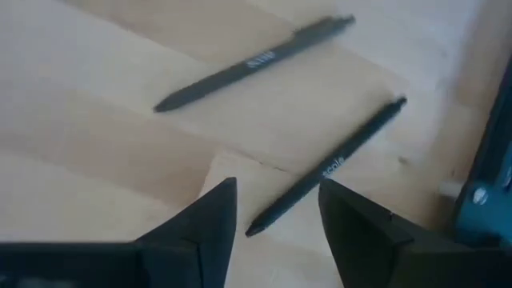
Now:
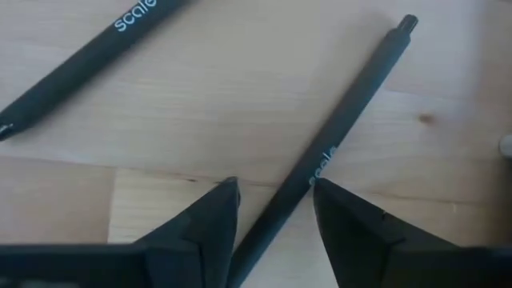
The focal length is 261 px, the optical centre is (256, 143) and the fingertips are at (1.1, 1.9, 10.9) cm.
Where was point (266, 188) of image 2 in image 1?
[292, 176]
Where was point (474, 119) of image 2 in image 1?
[428, 168]
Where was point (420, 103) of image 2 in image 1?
[399, 151]
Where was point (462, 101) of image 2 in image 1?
[424, 155]
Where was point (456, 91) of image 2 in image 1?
[422, 148]
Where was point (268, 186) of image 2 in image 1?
[294, 176]
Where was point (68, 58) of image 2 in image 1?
[212, 74]
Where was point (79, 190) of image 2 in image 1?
[194, 152]
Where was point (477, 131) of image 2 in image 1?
[428, 175]
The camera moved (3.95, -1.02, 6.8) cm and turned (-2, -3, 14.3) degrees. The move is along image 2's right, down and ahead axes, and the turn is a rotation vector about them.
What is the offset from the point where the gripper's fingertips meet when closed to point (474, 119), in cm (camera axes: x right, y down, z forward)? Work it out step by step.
Same point in image 1: (428, 168)
Lens distortion: small
With the camera's turn undone = (428, 168) rotated by (2, 3, -14.3) degrees = (448, 113)
Parallax in x = 448 − 474 = -26 px
Pixels from centre = 448 − 256 = 192 px
Depth = (focal length × move right − pixels from centre × move ahead) / parallax = (261 × 3.95 − 192 × 6.8) / (-26) = (1030.95 − 1305.6) / (-26) = -274.65 / (-26) = 10.6 cm
Right of the camera ≈ 9.0 cm
Down from the camera ≈ -1.0 cm
From the fingertips = (right, down, depth) − fingertips = (9.0, -1.0, 10.6) − (1.1, 1.9, 10.9) = (7.9, -2.9, -0.3) cm
If I closed now, would that point be between the fingertips? no
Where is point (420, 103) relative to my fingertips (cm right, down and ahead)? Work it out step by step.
Same point in image 1: (399, 151)
Lens distortion: small
With the camera's turn undone = (399, 151) rotated by (2, 3, -14.3) degrees = (414, 104)
Parallax in x = 414 − 420 = -6 px, too small to triangulate
Estimated depth ≈ 10.6 cm
Right of the camera = (x − centre x) × depth / focal length = (420 − 256) × 10.6 / 261 = 6.7 cm
Down from the camera = (y − centre y) × depth / focal length = (103 − 143) × 10.6 / 261 = -1.6 cm
From the fingertips = (right, down, depth) − fingertips = (6.7, -1.6, 10.6) − (1.1, 1.9, 10.9) = (5.6, -3.5, -0.3) cm
If I closed now, would that point be between the fingertips? no
